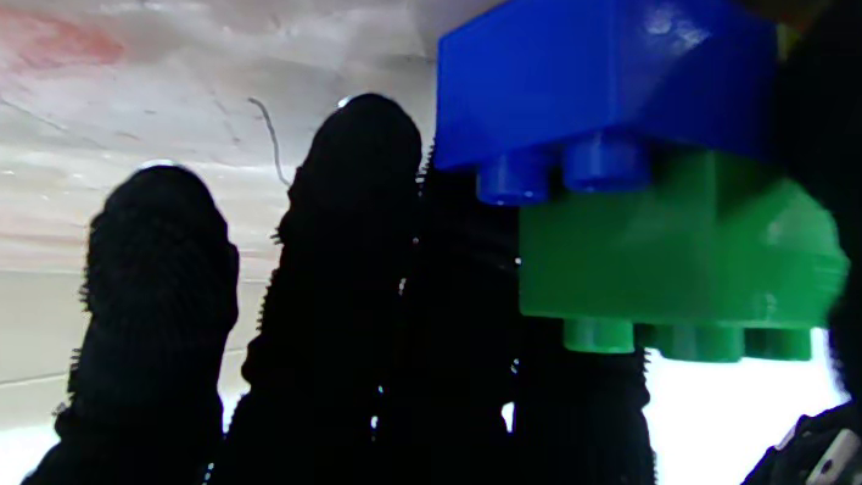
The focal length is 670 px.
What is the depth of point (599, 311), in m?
0.082
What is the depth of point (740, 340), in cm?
7.7
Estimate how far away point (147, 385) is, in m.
0.091
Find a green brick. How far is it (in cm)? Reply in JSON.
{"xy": [699, 257], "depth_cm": 7.3}
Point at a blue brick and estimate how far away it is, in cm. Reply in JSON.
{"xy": [611, 68], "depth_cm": 6.8}
